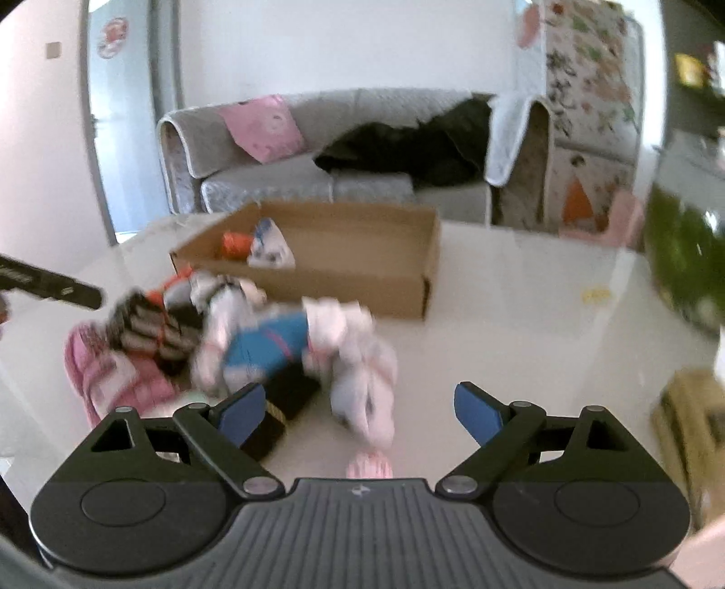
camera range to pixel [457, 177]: 106.8 cm
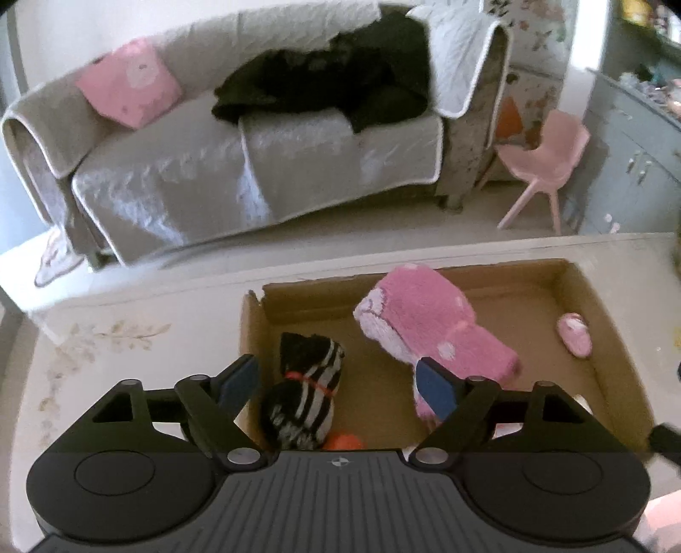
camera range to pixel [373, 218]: 113.6 cm
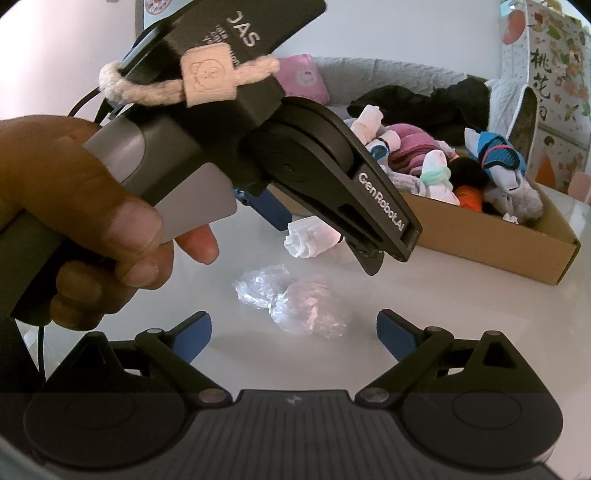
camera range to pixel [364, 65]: 134.2 cm
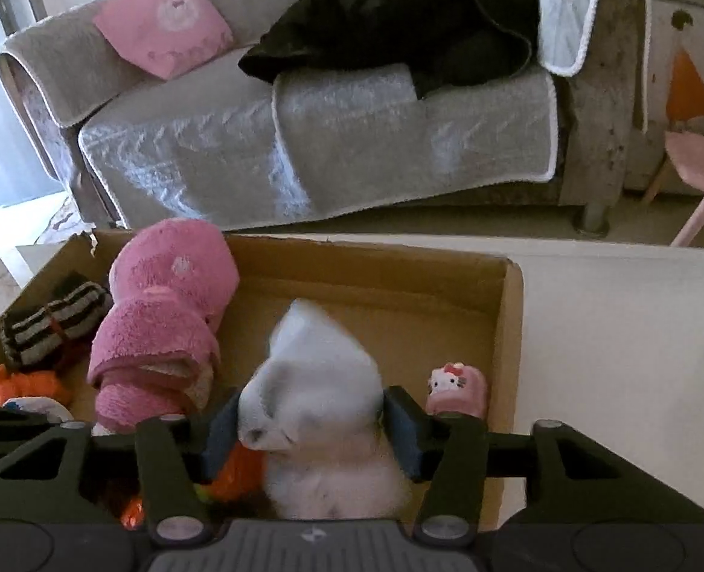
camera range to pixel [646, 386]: 19.8 cm
